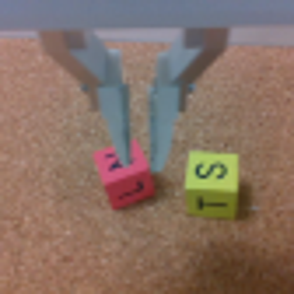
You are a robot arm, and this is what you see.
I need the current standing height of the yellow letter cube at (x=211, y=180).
3.6 cm.
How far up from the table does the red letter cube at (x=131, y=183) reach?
3.7 cm.
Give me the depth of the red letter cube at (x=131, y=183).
26.6 cm.
